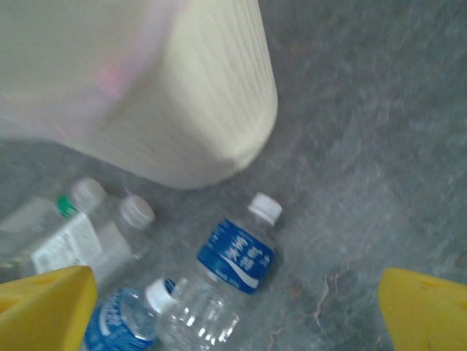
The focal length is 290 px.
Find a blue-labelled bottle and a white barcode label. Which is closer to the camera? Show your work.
Blue-labelled bottle: pixel (236, 257), depth ≈ 25.4 cm
White barcode label: pixel (75, 245), depth ≈ 32.7 cm
Comparison: 25.4 < 32.7
Closer to the camera: blue-labelled bottle
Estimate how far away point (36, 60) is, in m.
0.137
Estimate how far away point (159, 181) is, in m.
0.347
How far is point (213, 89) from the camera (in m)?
0.221
